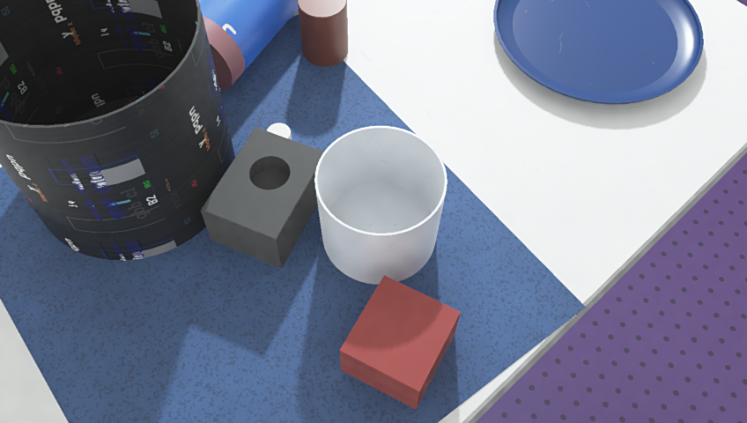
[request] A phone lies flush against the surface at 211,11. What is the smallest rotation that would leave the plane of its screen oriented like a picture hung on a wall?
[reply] About 87 degrees.
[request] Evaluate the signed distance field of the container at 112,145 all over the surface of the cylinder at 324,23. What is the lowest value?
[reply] About 81 mm.
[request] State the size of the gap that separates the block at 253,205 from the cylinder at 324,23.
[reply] About 90 mm.
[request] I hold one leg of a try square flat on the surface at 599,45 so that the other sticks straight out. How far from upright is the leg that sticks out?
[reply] About 0 degrees.
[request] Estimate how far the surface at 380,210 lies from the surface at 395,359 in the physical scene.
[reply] About 111 mm.
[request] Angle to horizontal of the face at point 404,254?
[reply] About 89 degrees.
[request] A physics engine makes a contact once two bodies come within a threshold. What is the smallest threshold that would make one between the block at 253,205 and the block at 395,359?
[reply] About 64 mm.
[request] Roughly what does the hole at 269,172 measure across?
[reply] About 25 mm.
